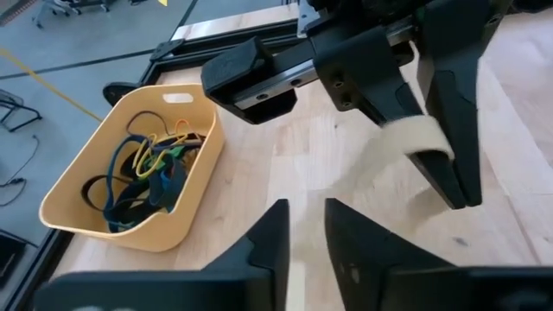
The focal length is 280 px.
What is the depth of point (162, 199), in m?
0.28
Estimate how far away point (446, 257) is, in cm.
23.5
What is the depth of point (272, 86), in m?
0.14
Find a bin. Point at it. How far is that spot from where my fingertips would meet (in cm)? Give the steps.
Where the fingertips would meet: pixel (304, 207), depth ≈ 11.0 cm
Bin: pixel (187, 194), depth ≈ 29.1 cm
Ahead = object depth - fingertip depth = 29.1 - 11.0 = 18.1 cm
Right of the fingertips ≈ -10.6 cm
Down from the fingertips ≈ 1.9 cm
Straight-line distance = √(ahead² + right² + down²) = √(18.1² + (-10.6)² + 1.9²) = 21.1 cm
